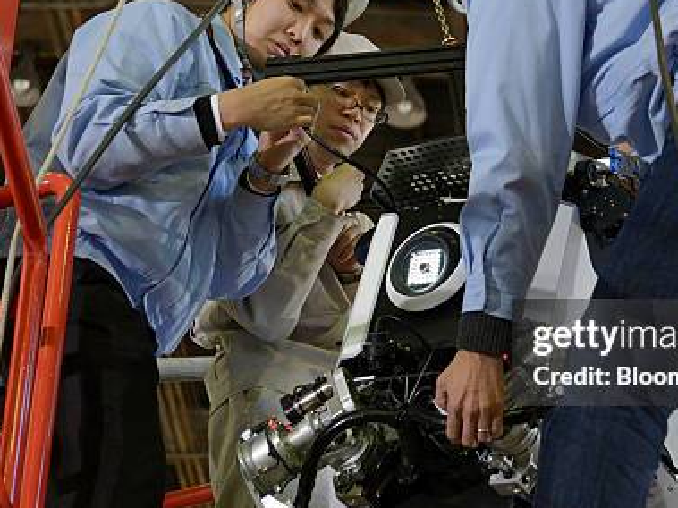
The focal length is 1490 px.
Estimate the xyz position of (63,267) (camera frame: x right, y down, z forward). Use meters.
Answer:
(-0.49, 0.02, 2.66)

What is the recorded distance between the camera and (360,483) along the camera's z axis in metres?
2.73

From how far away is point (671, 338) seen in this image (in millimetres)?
2198

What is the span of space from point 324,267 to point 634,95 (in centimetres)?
202

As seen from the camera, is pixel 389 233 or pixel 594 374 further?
pixel 389 233

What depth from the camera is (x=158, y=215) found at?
303cm

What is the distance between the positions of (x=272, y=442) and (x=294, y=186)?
62.5 inches

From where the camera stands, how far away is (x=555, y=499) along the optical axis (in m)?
2.10

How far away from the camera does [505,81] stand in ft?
8.03

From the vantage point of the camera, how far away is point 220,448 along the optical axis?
3983 mm

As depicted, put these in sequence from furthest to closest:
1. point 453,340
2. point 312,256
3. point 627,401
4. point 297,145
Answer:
point 312,256 > point 297,145 > point 453,340 > point 627,401

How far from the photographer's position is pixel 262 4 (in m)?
3.55

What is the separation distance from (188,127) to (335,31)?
2.59 feet

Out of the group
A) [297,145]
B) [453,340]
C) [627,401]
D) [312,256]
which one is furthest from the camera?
[312,256]

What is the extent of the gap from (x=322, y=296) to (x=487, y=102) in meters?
1.90

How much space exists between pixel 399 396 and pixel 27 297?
0.70 m

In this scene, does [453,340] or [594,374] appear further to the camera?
[453,340]

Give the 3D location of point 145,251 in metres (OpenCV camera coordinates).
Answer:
(-0.38, -0.01, 2.98)

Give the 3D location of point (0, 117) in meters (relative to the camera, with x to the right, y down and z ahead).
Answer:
(-0.53, -0.22, 2.37)

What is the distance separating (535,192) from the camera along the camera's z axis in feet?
7.94

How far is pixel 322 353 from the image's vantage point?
13.6ft

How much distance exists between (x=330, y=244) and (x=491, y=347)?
1.78 m

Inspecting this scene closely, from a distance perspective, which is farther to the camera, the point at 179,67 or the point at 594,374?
the point at 179,67
